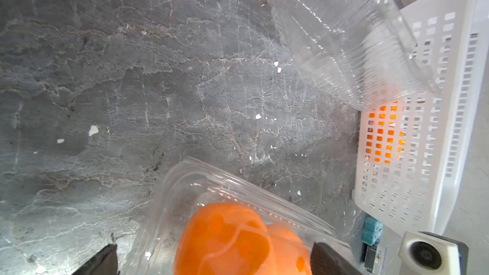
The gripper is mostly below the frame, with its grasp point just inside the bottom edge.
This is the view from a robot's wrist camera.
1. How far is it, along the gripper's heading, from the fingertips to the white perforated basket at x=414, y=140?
Approximately 16.7 cm
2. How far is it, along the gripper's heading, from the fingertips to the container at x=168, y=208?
Approximately 5.2 cm
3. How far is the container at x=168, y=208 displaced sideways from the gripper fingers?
3.6 cm left
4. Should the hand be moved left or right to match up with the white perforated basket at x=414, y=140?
Right
